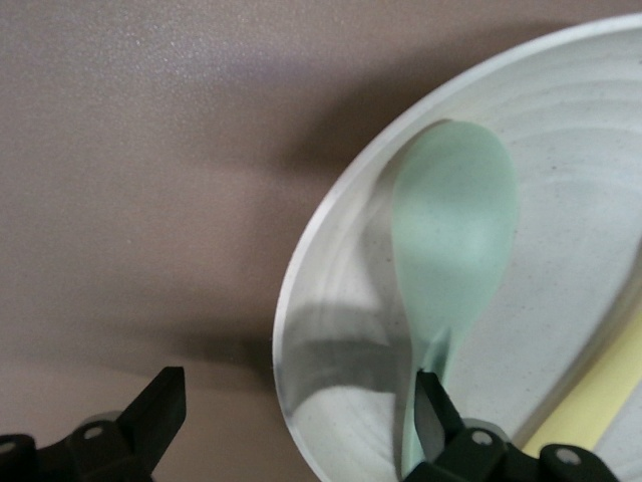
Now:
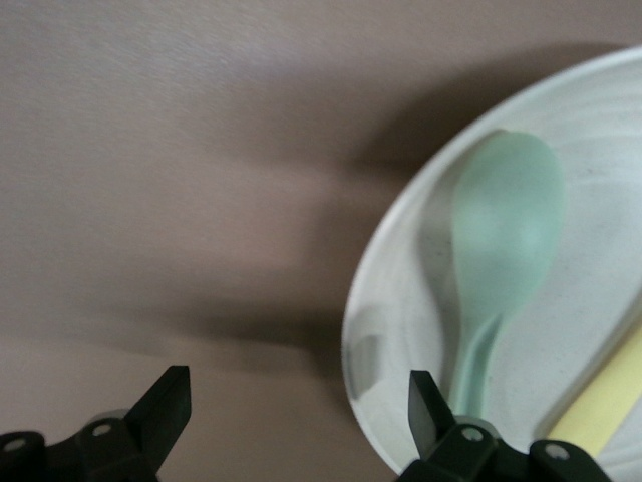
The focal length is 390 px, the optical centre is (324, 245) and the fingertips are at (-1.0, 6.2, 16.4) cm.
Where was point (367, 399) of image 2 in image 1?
[309, 421]
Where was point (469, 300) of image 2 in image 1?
[416, 313]
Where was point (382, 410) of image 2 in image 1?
[328, 431]
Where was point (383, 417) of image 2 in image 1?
[329, 439]
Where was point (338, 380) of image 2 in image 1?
[276, 400]
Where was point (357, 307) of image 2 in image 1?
[288, 320]
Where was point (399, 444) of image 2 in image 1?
[348, 468]
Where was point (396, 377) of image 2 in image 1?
[344, 395]
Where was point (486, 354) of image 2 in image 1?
[441, 372]
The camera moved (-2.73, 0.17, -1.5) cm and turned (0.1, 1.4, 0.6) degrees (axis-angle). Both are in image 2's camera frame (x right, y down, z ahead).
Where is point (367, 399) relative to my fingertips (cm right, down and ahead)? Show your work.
Match in image 1: (309, 421)
Lens distortion: small
Without the rotation = (309, 421) rotated by (-0.1, -1.4, -0.6) degrees = (301, 422)
Disparity in x = 301 − 367 = -66 px
Pixels from centre = 301 − 324 = -23 px
Depth = (focal length × move right − pixels from centre × move ahead) ÷ disparity = (390 × (-2.73) − (-23) × (-1.5)) ÷ (-66) = (-1064.7 − 34.5) ÷ (-66) = -1099.2 ÷ (-66) = 16.7 cm
Right of the camera = (x − centre x) × depth ÷ focal length = (367 − 324) × 16.7 ÷ 390 = 1.8 cm
Down from the camera = (y − centre y) × depth ÷ focal length = (399 − 245) × 16.7 ÷ 390 = 6.6 cm
From the fingertips = (right, down, depth) − fingertips = (1.8, 6.6, 16.7) − (-1.0, 6.2, 16.4) = (2.8, 0.4, 0.3) cm
Between the fingers? maybe
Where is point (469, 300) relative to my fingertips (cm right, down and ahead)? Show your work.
Match in image 1: (416, 313)
Lens distortion: small
Without the rotation = (416, 313) rotated by (-0.1, -1.4, -0.6) degrees = (407, 312)
Disparity in x = 407 − 469 = -62 px
Pixels from centre = 407 − 324 = 83 px
Depth = (focal length × move right − pixels from centre × move ahead) ÷ disparity = (390 × (-2.73) − 83 × (-1.5)) ÷ (-62) = (-1064.7 − (-124.5)) ÷ (-62) = -940.2 ÷ (-62) = 15.2 cm
Right of the camera = (x − centre x) × depth ÷ focal length = (469 − 324) × 15.2 ÷ 390 = 5.7 cm
Down from the camera = (y − centre y) × depth ÷ focal length = (300 − 245) × 15.2 ÷ 390 = 2.1 cm
From the fingertips = (right, down, depth) − fingertips = (5.7, 2.1, 15.2) − (-1.0, 6.2, 16.4) = (6.7, -4.1, -1.2) cm
Between the fingers? no
